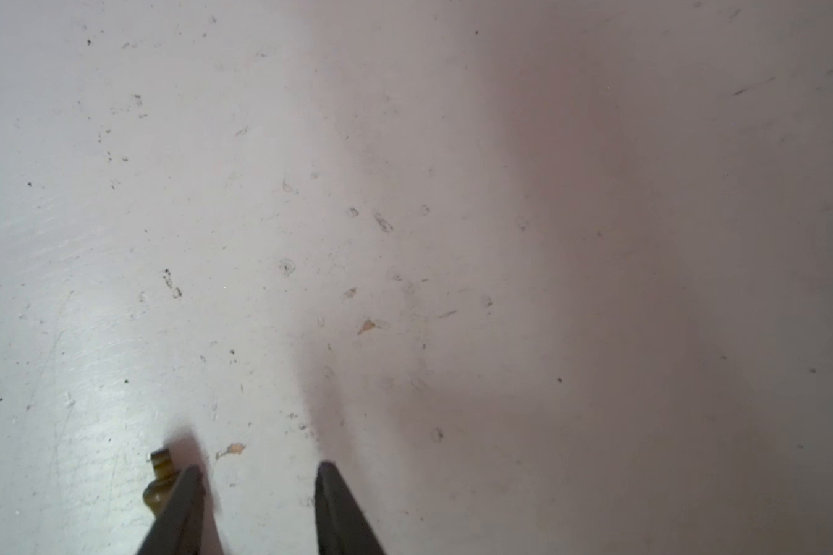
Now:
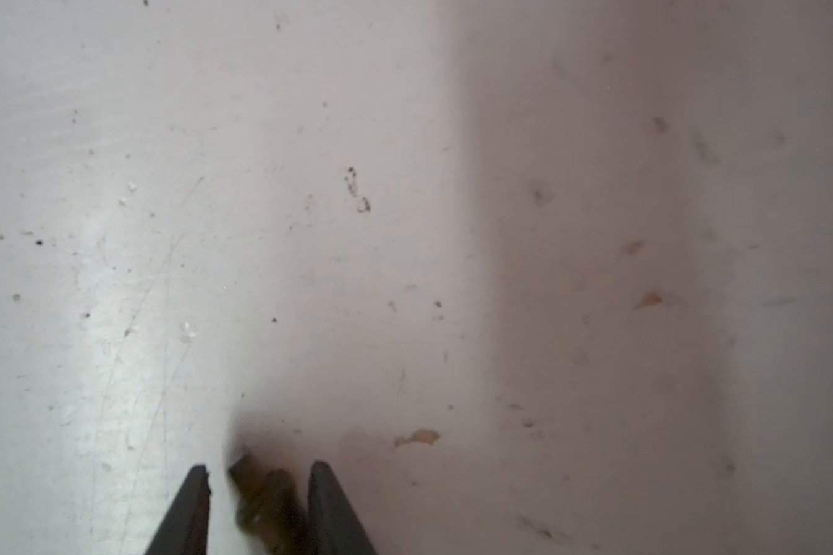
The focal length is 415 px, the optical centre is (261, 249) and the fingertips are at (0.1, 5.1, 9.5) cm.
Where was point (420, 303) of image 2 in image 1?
[220, 353]
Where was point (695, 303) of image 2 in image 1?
[395, 323]
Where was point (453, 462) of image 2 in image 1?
[257, 464]
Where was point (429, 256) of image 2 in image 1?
[223, 320]
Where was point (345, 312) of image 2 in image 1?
[172, 368]
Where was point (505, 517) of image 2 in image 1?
[297, 499]
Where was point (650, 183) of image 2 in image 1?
[354, 249]
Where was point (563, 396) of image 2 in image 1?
[323, 402]
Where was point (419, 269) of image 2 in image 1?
[217, 330]
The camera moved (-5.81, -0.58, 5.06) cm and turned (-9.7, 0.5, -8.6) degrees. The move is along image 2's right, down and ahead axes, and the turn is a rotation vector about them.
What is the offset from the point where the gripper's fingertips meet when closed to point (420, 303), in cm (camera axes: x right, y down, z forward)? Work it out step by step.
Match in image 1: (220, 353)
Lens distortion: small
Corrected for the turn = (220, 353) rotated by (9.7, -0.5, 8.6) degrees = (208, 274)
Parallax in x = 208 - 420 = -212 px
Pixels from centre = 208 - 261 = -53 px
Depth = (focal length * move right - pixels from centre * move ahead) / parallax = (415 * (-5.81) - (-53) * 5.06) / (-212) = (-2411.15 - (-268.18)) / (-212) = -2142.97 / (-212) = 10.1 cm
Right of the camera = (x - centre x) * depth / focal length = (420 - 261) * 10.1 / 415 = 3.9 cm
Down from the camera = (y - centre y) * depth / focal length = (303 - 249) * 10.1 / 415 = 1.3 cm
Offset = (right, down, depth) - fingertips = (3.9, 1.3, 10.1) - (0.1, 5.1, 9.5) = (3.8, -3.8, 0.6) cm
Between the fingers? no
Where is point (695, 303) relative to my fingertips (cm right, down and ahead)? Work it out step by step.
Match in image 1: (395, 323)
Lens distortion: small
Corrected for the turn = (395, 323) rotated by (9.7, -0.5, 8.6) degrees = (381, 271)
Parallax in x = 381 - 695 = -314 px
Pixels from centre = 381 - 261 = 120 px
Depth = (focal length * move right - pixels from centre * move ahead) / parallax = (415 * (-5.81) - 120 * 5.06) / (-314) = (-2411.15 - 607.2) / (-314) = -3018.35 / (-314) = 9.6 cm
Right of the camera = (x - centre x) * depth / focal length = (695 - 261) * 9.6 / 415 = 10.0 cm
Down from the camera = (y - centre y) * depth / focal length = (303 - 249) * 9.6 / 415 = 1.2 cm
Offset = (right, down, depth) - fingertips = (10.0, 1.2, 9.6) - (0.1, 5.1, 9.5) = (9.9, -3.9, 0.1) cm
Between the fingers? no
